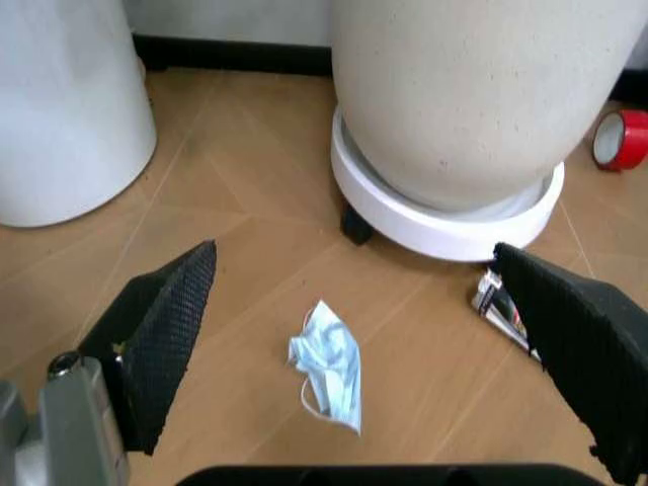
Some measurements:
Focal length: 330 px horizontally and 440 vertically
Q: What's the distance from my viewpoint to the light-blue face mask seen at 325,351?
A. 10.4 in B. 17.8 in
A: B
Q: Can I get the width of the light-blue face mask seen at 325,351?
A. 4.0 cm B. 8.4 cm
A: B
